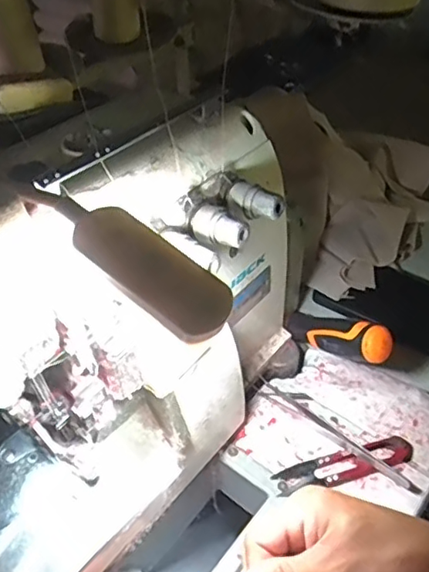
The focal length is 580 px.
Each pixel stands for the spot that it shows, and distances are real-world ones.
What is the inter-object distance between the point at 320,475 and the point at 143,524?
132mm

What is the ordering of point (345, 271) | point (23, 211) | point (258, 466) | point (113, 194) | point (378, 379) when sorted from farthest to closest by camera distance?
point (345, 271) > point (378, 379) > point (258, 466) > point (113, 194) > point (23, 211)

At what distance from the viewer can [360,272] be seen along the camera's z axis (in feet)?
1.832

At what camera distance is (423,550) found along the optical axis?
0.275 metres

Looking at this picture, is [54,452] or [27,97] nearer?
[54,452]

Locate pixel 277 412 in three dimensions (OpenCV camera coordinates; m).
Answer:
(0.050, 0.100, 0.461)

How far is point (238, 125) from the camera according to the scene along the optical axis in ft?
1.203

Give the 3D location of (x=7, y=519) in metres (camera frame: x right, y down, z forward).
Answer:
(-0.104, 0.117, 0.300)

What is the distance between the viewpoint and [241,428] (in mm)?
452

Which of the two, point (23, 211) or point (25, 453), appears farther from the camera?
point (25, 453)

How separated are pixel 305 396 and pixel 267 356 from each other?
0.046 metres

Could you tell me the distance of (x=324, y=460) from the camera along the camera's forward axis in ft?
1.424

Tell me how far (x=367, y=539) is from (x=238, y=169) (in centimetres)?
22.5

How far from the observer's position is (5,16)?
0.516 m

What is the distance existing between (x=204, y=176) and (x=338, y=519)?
0.203 metres

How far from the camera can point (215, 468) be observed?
443mm

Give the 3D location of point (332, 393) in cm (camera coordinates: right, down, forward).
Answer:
(9.6, 8.6, 46.7)

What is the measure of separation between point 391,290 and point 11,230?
39.3 cm

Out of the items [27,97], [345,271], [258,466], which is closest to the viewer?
[27,97]

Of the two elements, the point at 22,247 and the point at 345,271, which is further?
the point at 345,271

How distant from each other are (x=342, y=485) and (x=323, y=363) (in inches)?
4.30

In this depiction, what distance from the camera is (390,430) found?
1.478 ft

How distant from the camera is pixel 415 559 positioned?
0.892ft
